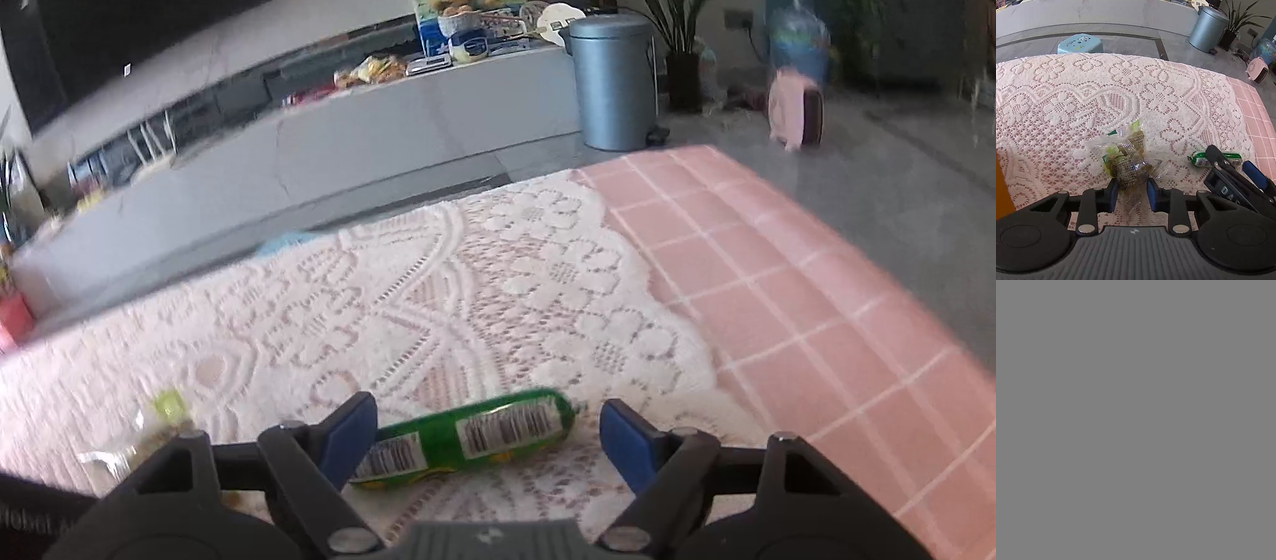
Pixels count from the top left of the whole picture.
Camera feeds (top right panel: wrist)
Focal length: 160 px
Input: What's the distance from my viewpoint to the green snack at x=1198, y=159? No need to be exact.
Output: Approx. 19 centimeters.
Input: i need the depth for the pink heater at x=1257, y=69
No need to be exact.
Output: Approx. 106 centimeters.
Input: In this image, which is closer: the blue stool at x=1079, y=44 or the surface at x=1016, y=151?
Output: The surface at x=1016, y=151.
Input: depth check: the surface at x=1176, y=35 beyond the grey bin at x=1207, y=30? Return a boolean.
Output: True
